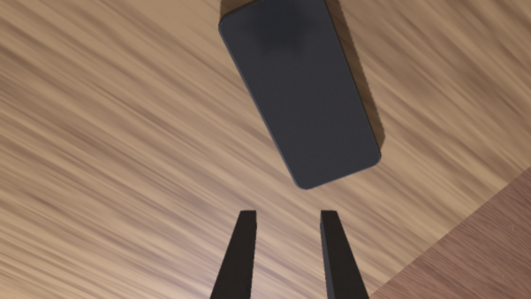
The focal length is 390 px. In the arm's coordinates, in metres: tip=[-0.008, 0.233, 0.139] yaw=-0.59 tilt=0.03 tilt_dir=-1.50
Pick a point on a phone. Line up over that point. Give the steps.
Phone: pixel (301, 83)
Spot straight below the gripper: (283, 99)
Error right in the picture ≈ 0.012 m
Error up in the picture ≈ 0.011 m
Picture right, in the arm's axes = (cos(yaw), sin(yaw)) = (cos(-0.59), sin(-0.59)) = (0.831, -0.556)
Picture up, in the arm's axes = (-sin(yaw), cos(yaw)) = (0.556, 0.831)
Move = error right · picture right + error up · picture up = 0.012 · (0.831, -0.556) + 0.011 · (0.556, 0.831) = (0.016, 0.002) m
New position = tip + move = (-0.008, 0.233) + (0.016, 0.002) = (0.008, 0.235) m
Length of the move = √(0.016² + 0.002²) = 0.016 m
Lined up before moving (within 0.02 m)? 0.016 < 0.02, so yes
